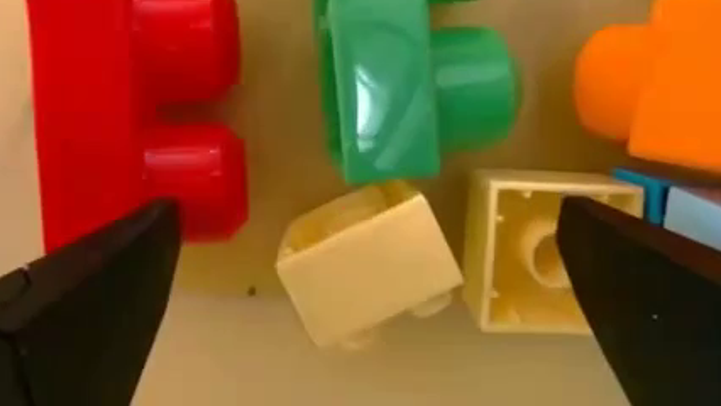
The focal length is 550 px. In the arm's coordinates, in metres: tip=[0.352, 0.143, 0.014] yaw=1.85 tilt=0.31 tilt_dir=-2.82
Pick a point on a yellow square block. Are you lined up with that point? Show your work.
Yellow square block: pixel (369, 269)
Going straight down, the gripper lands at: (373, 218)
Gap right in the picture ~ -0.002 m
Gap up in the picture ~ -0.010 m
Picture right, in the arm's axes = (cos(yaw), sin(yaw)) = (cos(1.85), sin(1.85)) = (-0.276, 0.961)
Picture up, in the arm's axes = (-sin(yaw), cos(yaw)) = (-0.961, -0.276)
Move = gap right * picture right + gap up * picture up = -0.002 * (-0.276, 0.961) + (-0.010) * (-0.961, -0.276) = (0.010, 0.001) m
Target = tip + move = (0.352, 0.143) + (0.010, 0.001) = (0.362, 0.144) m
Distance to move = sqrt(0.010**2 + 0.001**2) = 0.010 m
Lined up (within 0.02 m)? 0.010 < 0.02, so yes
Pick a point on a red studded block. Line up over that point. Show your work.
Red studded block: pixel (132, 32)
Going straight down, the gripper lands at: (373, 218)
Gap right in the picture ~ -0.047 m
Gap up in the picture ~ 0.038 m
Picture right, in the arm's axes = (cos(yaw), sin(yaw)) = (cos(1.85), sin(1.85)) = (-0.276, 0.961)
Picture up, in the arm's axes = (-sin(yaw), cos(yaw)) = (-0.961, -0.276)
Move = gap right * picture right + gap up * picture up = -0.047 * (-0.276, 0.961) + 0.038 * (-0.961, -0.276) = (-0.024, -0.056) m
Target = tip + move = (0.352, 0.143) + (-0.024, -0.056) = (0.328, 0.087) m
Distance to move = sqrt((-0.024)**2 + (-0.056)**2) = 0.061 m
Lined up before moving (within 0.02 m)? 0.061 >= 0.02, so no
